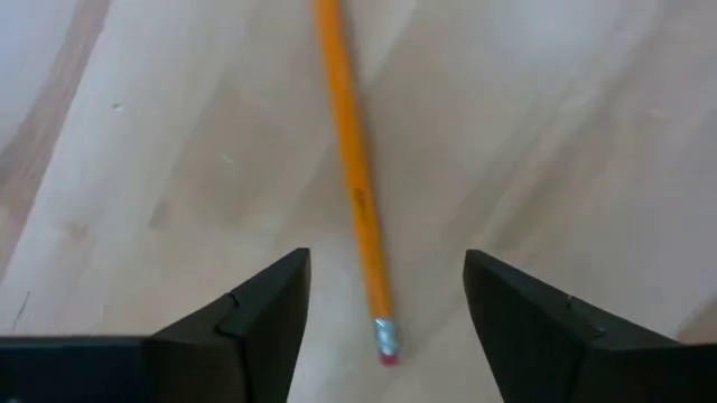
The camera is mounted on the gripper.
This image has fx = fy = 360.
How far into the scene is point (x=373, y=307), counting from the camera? 0.130 m
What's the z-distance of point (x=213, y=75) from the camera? 0.118 m
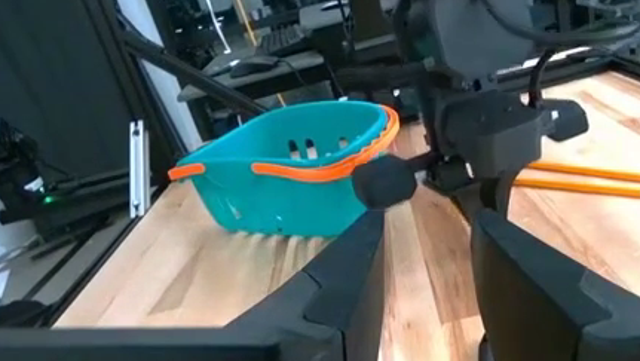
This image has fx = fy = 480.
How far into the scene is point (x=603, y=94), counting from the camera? 0.634 m
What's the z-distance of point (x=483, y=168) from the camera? 0.305 m
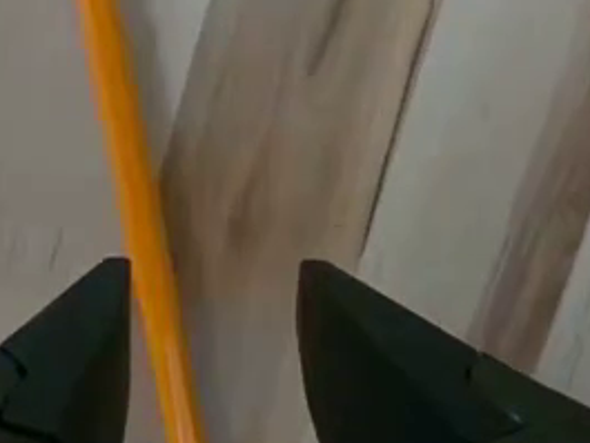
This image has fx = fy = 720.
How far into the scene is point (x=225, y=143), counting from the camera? 0.132 m
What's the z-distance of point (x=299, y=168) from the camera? 0.137 m
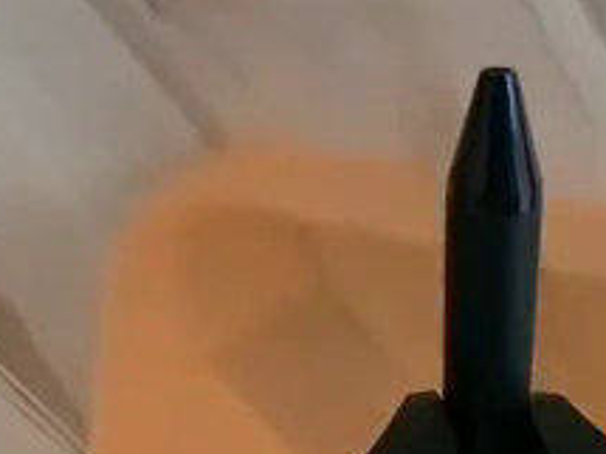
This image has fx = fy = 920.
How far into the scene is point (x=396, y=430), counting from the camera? 0.093 m
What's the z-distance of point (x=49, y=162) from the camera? 0.233 m
